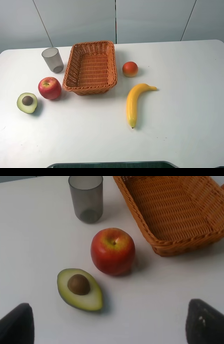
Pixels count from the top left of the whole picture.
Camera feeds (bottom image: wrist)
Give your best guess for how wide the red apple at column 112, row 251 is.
Somewhere near 75 mm.
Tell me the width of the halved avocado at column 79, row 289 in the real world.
Looks like 67 mm.
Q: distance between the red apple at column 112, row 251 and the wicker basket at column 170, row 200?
Roughly 236 mm.
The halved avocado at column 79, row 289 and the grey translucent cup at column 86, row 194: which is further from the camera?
I'd go with the grey translucent cup.
